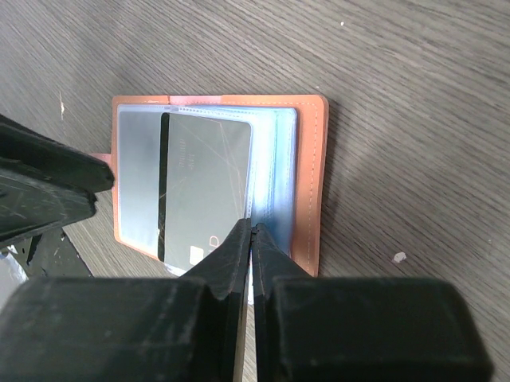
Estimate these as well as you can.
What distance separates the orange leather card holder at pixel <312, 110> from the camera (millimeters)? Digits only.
127

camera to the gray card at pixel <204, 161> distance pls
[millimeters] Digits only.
157

